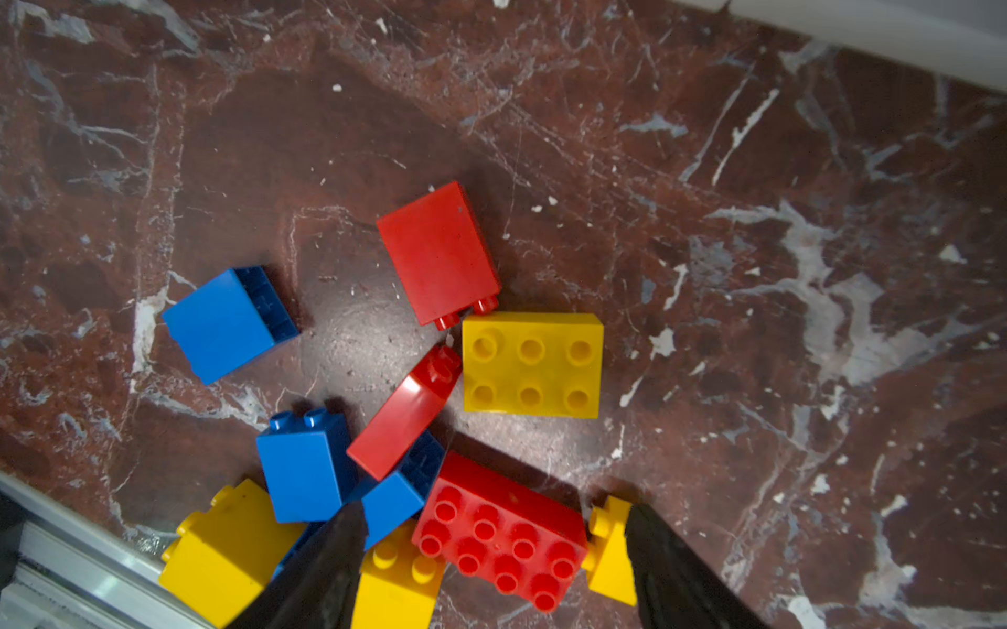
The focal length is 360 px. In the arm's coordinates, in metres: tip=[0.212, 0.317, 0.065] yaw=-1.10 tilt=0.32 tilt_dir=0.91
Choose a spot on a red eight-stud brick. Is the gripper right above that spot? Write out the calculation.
Red eight-stud brick: at (502, 537)
Spot straight below the gripper: (506, 418)
Offset right in the image ≈ 0.001 m
Offset up in the image ≈ -0.038 m
Image right, in the arm's axes = (cos(yaw), sin(yaw)) = (cos(-1.10), sin(-1.10)) = (0.454, -0.891)
Image up, in the arm's axes = (-sin(yaw), cos(yaw)) = (0.891, 0.454)
Move = offset right × image right + offset up × image up = 0.001 × (0.454, -0.891) + (-0.038) × (0.891, 0.454) = (-0.033, -0.018) m
New position = tip + move = (0.212, 0.317) + (-0.033, -0.018) = (0.179, 0.299) m
Distance to move = √((-0.033)² + (-0.018)²) = 0.038 m
Lined up (within 0.02 m)? 0.038 ≥ 0.02, so no
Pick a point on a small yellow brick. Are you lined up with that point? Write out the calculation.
Small yellow brick: at (609, 551)
Spot straight below the gripper: (506, 418)
Offset right in the image ≈ 0.042 m
Offset up in the image ≈ -0.043 m
Image right, in the arm's axes = (cos(yaw), sin(yaw)) = (cos(-1.10), sin(-1.10)) = (0.454, -0.891)
Image up, in the arm's axes = (-sin(yaw), cos(yaw)) = (0.891, 0.454)
Move = offset right × image right + offset up × image up = 0.042 × (0.454, -0.891) + (-0.043) × (0.891, 0.454) = (-0.019, -0.057) m
New position = tip + move = (0.212, 0.317) + (-0.019, -0.057) = (0.193, 0.260) m
Distance to move = √((-0.019)² + (-0.057)²) = 0.060 m
Lined up (within 0.02 m)? 0.060 ≥ 0.02, so no
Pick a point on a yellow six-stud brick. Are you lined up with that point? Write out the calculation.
Yellow six-stud brick: at (532, 365)
Spot straight below the gripper: (506, 418)
Offset right in the image ≈ 0.011 m
Offset up in the image ≈ 0.028 m
Image right, in the arm's axes = (cos(yaw), sin(yaw)) = (cos(-1.10), sin(-1.10)) = (0.454, -0.891)
Image up, in the arm's axes = (-sin(yaw), cos(yaw)) = (0.891, 0.454)
Move = offset right × image right + offset up × image up = 0.011 × (0.454, -0.891) + 0.028 × (0.891, 0.454) = (0.030, 0.003) m
New position = tip + move = (0.212, 0.317) + (0.030, 0.003) = (0.242, 0.320) m
Distance to move = √(0.030² + 0.003²) = 0.030 m
Lined up (within 0.02 m)? 0.030 ≥ 0.02, so no
